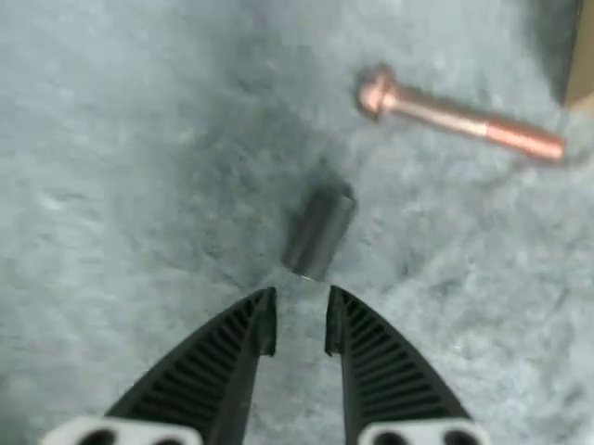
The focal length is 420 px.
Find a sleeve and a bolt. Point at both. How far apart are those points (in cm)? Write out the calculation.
Sleeve: pixel (317, 233), depth: about 15.6 cm
Bolt: pixel (459, 115), depth: about 15.2 cm
Gap across the image: about 6.7 cm
Depth gap = 15.6 - 15.2 = 0.4 cm
Distance = sqrt(gap across the image^2 + depth gap^2) = sqrt(6.7^2 + 0.4^2) = 6.7 cm
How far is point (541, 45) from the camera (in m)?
0.156
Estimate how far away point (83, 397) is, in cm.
18.5
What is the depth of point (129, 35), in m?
0.188
